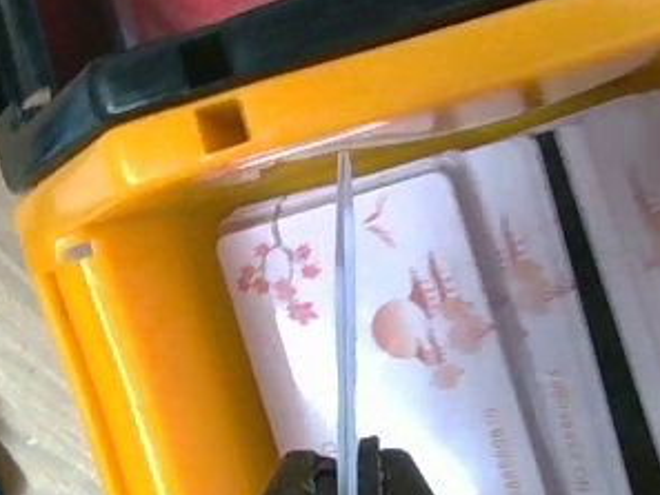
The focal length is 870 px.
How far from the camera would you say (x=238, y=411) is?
18.4 cm

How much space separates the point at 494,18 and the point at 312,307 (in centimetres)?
8.8

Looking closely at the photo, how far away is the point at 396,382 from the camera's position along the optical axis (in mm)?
186

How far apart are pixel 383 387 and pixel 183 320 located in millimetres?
45

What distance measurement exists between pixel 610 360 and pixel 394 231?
5.2 centimetres

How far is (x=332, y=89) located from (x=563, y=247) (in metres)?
0.08

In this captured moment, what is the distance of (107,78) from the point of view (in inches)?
4.92

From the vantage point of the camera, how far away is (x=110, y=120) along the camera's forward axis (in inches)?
4.97

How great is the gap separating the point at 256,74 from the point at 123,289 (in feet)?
0.19

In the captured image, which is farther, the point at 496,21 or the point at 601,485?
the point at 601,485

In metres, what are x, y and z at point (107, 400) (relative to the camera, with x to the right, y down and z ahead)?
(-0.043, 0.030, 0.171)

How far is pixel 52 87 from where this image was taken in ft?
0.52

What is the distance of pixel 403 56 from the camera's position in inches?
4.70

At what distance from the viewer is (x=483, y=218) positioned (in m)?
0.18

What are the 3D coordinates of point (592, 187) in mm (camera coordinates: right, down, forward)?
(53, -12, 176)

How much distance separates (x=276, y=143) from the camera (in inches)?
4.81

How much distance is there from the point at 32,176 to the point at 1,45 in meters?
0.03

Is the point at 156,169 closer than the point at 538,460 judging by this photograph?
Yes

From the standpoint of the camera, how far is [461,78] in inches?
4.68

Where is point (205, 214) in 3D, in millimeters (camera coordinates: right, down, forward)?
(-27, -7, 192)

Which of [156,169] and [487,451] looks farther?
[487,451]
